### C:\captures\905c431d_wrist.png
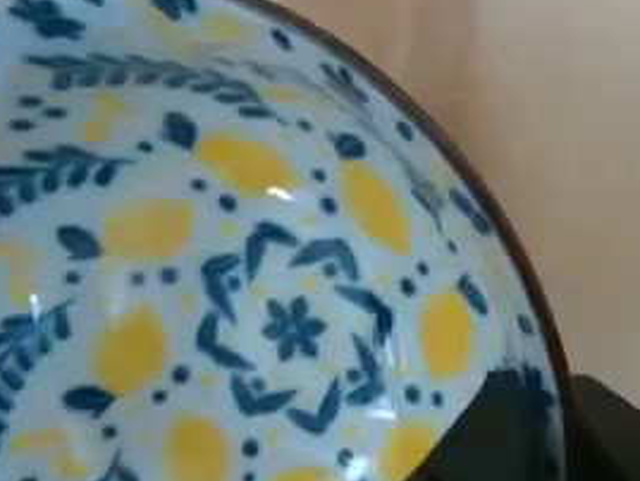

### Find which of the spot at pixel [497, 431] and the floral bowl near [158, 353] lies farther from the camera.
the floral bowl near [158, 353]

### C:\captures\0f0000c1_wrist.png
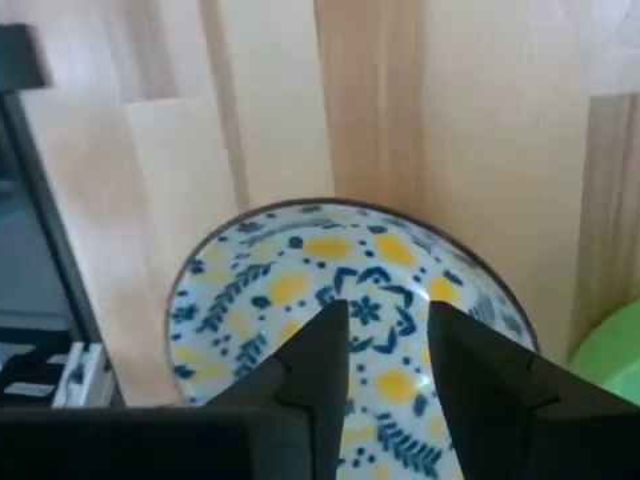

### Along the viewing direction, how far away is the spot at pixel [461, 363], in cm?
8.0 cm

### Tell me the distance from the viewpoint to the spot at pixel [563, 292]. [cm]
16.0 cm

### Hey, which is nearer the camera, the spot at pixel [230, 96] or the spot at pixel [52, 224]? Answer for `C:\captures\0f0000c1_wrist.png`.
the spot at pixel [230, 96]

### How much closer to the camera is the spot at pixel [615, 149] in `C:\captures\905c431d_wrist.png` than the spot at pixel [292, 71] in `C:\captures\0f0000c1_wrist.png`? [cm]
2.8 cm

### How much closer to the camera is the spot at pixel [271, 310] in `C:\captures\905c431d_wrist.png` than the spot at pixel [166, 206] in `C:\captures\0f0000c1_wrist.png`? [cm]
5.1 cm

